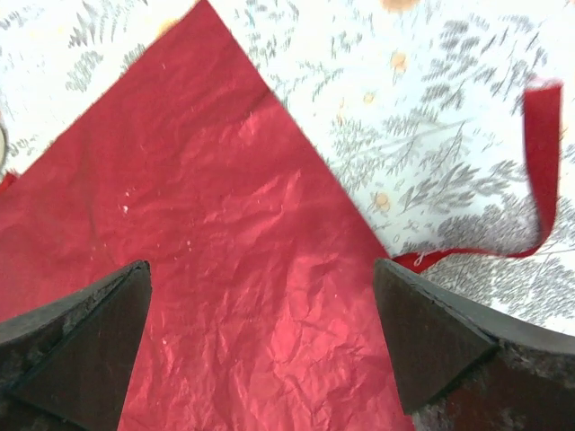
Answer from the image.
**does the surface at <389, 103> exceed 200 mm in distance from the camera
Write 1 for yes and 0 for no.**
1

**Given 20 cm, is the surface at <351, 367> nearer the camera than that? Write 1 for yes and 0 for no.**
0

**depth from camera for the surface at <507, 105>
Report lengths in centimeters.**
Approximately 33.2 cm

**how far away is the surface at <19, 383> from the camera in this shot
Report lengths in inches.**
Approximately 2.6 in

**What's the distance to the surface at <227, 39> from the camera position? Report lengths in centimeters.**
Approximately 42.8 cm

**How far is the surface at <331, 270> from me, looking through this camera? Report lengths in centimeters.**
Approximately 36.8 cm

